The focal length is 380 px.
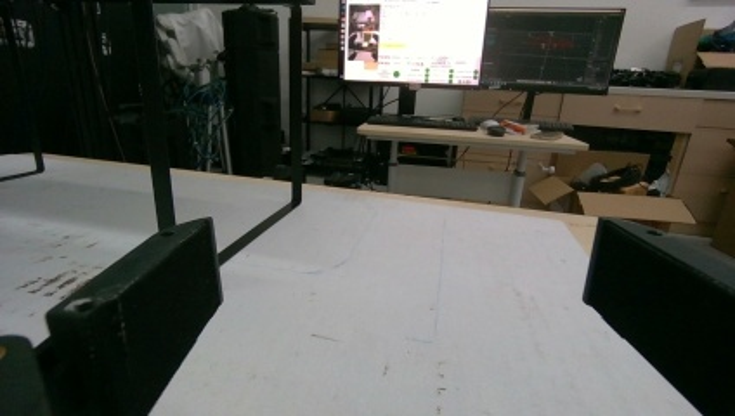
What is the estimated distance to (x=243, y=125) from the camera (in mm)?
2413

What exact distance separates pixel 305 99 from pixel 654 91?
2473 mm

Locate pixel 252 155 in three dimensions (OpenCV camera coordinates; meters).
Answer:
(-0.749, -0.340, 2.458)

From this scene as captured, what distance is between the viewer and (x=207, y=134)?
2.224m

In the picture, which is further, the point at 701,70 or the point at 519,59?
the point at 701,70

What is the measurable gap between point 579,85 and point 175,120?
1938 millimetres

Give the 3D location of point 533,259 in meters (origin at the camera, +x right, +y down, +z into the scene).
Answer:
(0.142, 0.044, 0.321)

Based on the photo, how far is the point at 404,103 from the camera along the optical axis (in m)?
1.688

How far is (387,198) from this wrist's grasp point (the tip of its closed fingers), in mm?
343

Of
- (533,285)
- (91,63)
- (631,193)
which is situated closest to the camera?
(533,285)

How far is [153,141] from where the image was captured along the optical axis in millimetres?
213

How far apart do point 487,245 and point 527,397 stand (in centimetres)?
17.7

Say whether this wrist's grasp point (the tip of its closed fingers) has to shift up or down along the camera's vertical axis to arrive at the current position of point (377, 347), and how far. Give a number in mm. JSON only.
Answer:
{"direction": "down", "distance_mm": 71}

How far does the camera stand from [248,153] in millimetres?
2459

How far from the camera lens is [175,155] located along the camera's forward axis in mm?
2049

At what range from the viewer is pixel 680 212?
5.731ft

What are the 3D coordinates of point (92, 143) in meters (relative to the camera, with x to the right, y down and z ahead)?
(-1.134, -0.265, 1.544)

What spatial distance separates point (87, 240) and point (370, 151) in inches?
104.86

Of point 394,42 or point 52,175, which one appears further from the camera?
point 394,42

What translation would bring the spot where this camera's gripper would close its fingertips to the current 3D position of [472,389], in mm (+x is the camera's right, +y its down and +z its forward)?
(42, 82, 70)

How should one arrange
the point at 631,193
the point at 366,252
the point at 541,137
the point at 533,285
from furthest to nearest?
the point at 631,193 → the point at 541,137 → the point at 366,252 → the point at 533,285

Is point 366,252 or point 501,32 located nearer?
point 366,252

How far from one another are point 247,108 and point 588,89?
1870 millimetres

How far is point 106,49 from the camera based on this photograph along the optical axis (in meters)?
1.588

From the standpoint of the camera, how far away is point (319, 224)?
1.198ft

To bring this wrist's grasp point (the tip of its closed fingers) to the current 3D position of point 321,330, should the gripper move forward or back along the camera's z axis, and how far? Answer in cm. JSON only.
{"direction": "forward", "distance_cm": 10.6}

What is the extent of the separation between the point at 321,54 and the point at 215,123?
1171mm
